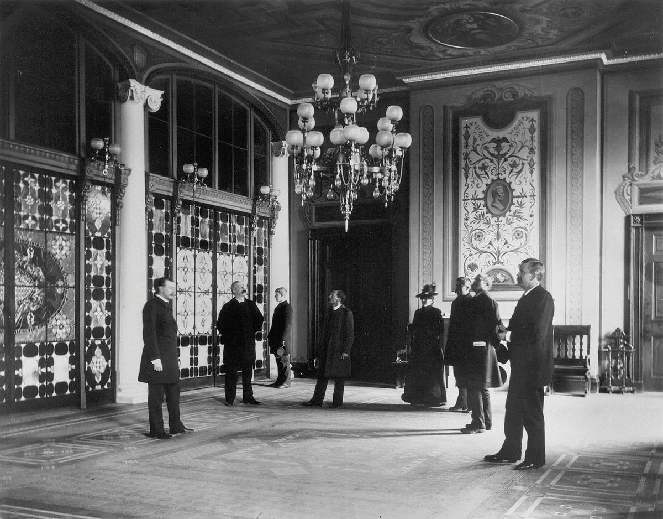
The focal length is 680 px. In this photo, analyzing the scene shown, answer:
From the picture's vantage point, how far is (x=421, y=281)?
9.87m

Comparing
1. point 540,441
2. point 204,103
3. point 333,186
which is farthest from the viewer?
point 204,103

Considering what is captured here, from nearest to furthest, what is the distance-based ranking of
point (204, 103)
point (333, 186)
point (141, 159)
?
1. point (333, 186)
2. point (141, 159)
3. point (204, 103)

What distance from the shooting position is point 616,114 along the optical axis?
908cm

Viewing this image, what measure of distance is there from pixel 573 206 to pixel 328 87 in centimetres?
428

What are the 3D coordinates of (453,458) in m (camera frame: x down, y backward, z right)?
(1.52, -5.17, 0.94)

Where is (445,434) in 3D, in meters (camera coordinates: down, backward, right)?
(1.59, -6.19, 1.04)

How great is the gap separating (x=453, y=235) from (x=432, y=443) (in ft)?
14.9

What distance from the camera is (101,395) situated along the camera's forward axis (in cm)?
761

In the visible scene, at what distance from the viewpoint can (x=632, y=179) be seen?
29.5 ft

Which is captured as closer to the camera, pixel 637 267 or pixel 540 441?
pixel 540 441

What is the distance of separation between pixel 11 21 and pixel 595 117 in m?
7.12

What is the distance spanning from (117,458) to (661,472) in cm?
394

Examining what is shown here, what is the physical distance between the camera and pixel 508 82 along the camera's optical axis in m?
9.53

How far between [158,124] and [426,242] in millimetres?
4085

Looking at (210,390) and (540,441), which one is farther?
(210,390)

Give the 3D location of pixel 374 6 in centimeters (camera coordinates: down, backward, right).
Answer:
(-284, -761, 48)

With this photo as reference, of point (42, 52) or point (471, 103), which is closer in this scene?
point (42, 52)

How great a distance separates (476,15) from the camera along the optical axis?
25.5 feet

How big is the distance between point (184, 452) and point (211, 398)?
2.97 m

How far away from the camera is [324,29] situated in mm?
8320

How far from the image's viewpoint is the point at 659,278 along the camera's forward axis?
8.93m

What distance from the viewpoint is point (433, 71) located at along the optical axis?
31.9ft
